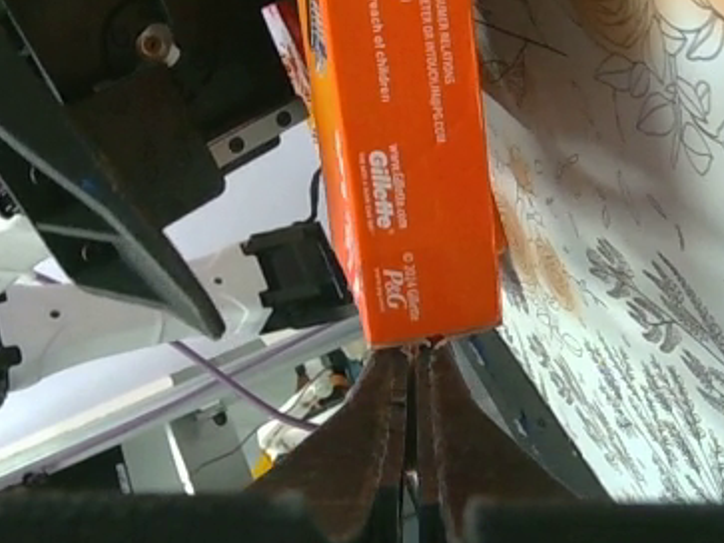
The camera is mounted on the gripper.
[INFO] the spot at pixel 505,168–the spot at pixel 234,458 distance (centimetres): 110.6
[INFO] the spot at pixel 639,294–the spot at pixel 168,14 distance (centimetres): 15.8
[INFO] the spot at pixel 198,44–the spot at pixel 228,80 distance (centimetres): 1.8
[INFO] the spot at pixel 429,42 camera depth (centimetres): 12.2
[INFO] deeper object, the spot at pixel 639,294 vs the spot at pixel 198,44: spot at pixel 198,44
[INFO] camera-to-spot at pixel 505,168 distance (centimetres): 27.0
